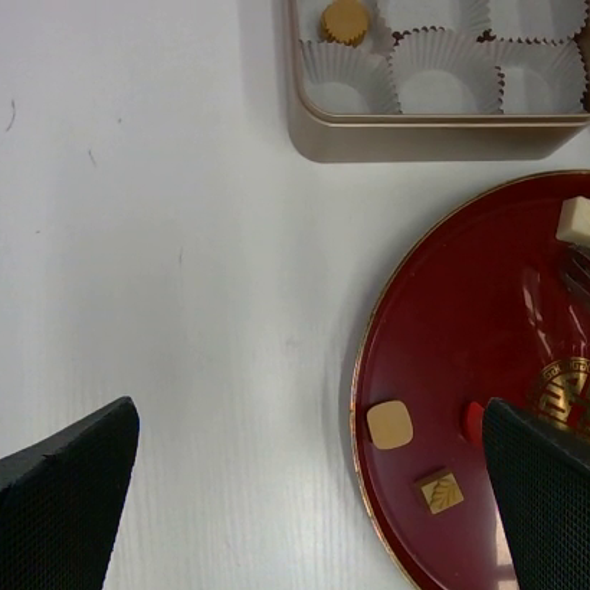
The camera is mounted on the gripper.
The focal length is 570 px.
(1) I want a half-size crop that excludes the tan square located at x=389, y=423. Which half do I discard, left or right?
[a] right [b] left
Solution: [a] right
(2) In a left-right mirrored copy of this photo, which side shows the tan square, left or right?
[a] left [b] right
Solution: [a] left
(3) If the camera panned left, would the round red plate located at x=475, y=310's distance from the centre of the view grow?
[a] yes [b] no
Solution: [a] yes
